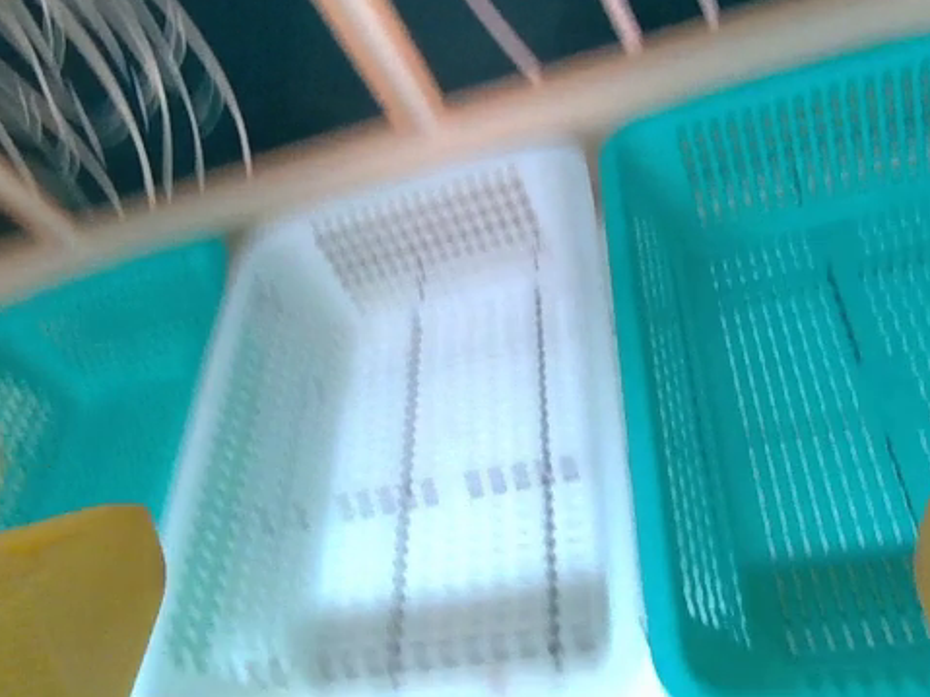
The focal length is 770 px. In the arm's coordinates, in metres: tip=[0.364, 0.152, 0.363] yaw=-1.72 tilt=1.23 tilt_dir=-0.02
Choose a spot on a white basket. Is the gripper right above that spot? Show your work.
White basket: at (397, 531)
Where the gripper would land: below the image
Error right in the image ~ -0.216 m
Error up in the image ~ 0.170 m
Image right, in the arm's axes = (cos(yaw), sin(yaw)) = (cos(-1.72), sin(-1.72)) = (-0.149, -0.989)
Image up, in the arm's axes = (-sin(yaw), cos(yaw)) = (0.989, -0.149)
Move = error right * image right + error up * image up = -0.216 * (-0.149, -0.989) + 0.170 * (0.989, -0.149) = (0.200, 0.188) m
Goal = tip + move = (0.364, 0.152) + (0.200, 0.188) = (0.564, 0.340) m
Length of the move = sqrt(0.200**2 + 0.188**2) = 0.274 m
Lined up (within 0.02 m)? 0.274 >= 0.02, so no
